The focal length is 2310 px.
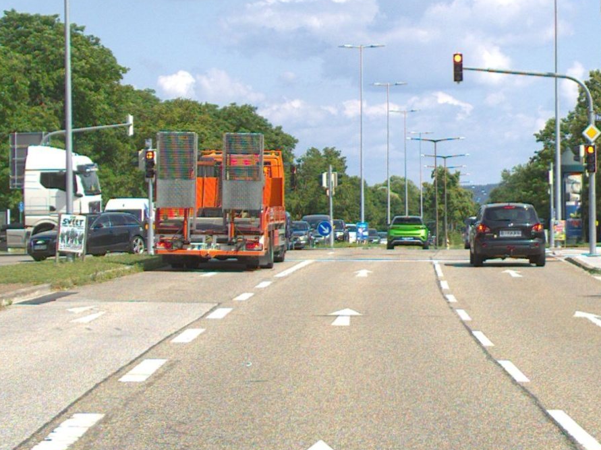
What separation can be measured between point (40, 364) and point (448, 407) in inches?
225

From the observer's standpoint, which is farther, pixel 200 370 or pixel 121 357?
pixel 121 357

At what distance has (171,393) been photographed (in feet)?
63.2

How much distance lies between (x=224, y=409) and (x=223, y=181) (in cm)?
4403

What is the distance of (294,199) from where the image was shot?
202 ft

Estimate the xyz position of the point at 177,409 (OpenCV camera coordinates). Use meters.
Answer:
(-0.94, 1.41, 17.78)

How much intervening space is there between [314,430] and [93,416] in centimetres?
184

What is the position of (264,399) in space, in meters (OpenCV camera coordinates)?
(-0.29, 1.40, 18.63)

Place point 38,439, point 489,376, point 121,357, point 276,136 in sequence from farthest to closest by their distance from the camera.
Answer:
1. point 276,136
2. point 121,357
3. point 489,376
4. point 38,439

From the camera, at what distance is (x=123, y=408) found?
698 inches

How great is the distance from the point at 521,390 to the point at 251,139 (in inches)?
1315

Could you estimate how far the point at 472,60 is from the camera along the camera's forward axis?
67.4 metres

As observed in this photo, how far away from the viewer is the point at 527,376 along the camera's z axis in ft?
70.9

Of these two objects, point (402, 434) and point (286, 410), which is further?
point (286, 410)

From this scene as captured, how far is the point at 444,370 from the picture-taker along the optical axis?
22245 millimetres

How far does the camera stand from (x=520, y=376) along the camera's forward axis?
2135 cm

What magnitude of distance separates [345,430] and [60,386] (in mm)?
4475

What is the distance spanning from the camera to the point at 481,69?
2657 inches

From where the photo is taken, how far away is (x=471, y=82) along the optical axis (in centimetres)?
6754

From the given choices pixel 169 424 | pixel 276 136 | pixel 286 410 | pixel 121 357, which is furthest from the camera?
pixel 276 136

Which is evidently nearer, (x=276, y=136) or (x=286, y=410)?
(x=286, y=410)

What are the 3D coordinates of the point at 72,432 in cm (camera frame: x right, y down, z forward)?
(-155, 140, 1580)

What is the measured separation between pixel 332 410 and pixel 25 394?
288cm
